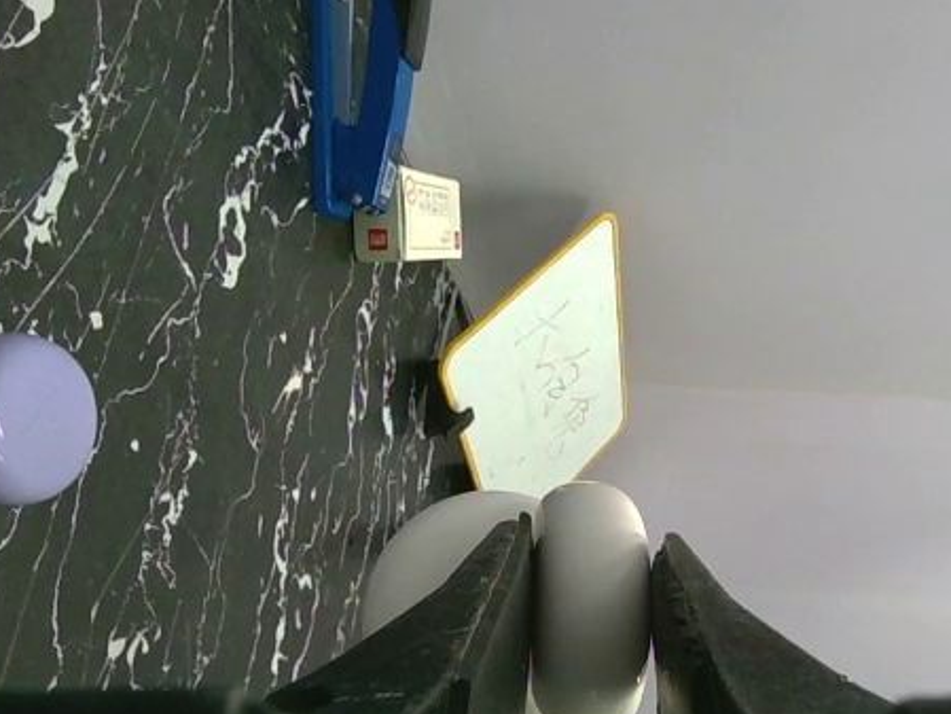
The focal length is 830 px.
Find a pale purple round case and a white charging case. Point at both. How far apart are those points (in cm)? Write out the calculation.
Pale purple round case: pixel (13, 418), depth ≈ 22.5 cm
White charging case: pixel (583, 617), depth ≈ 13.0 cm
Offset in the image plane ≈ 16.2 cm
Depth offset = 22.5 - 13.0 = 9.5 cm
Straight-line distance = √(offset in the image plane² + depth offset²) = √(16.2² + 9.5²) = 18.8 cm
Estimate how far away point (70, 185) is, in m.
0.271
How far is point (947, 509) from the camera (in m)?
0.874
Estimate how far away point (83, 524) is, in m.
0.281
